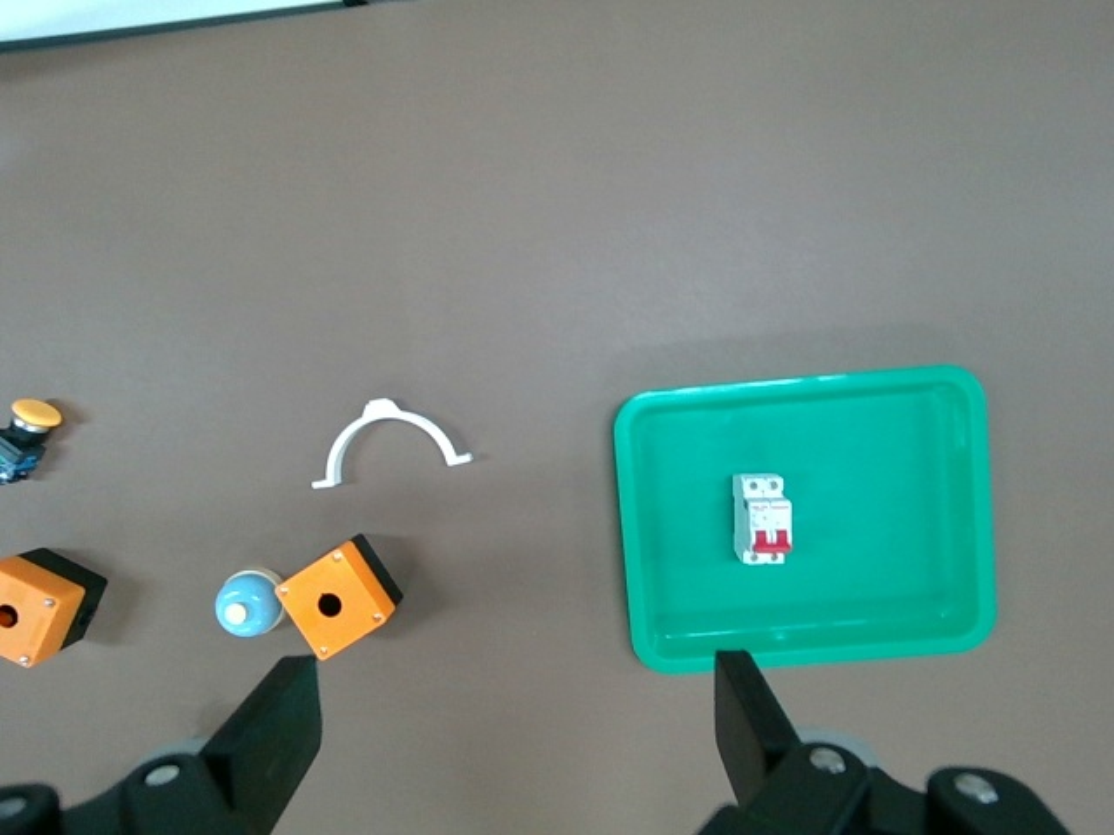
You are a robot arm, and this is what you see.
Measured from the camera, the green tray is 606 mm away.
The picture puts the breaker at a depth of 573 mm.
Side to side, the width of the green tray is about 337 mm.
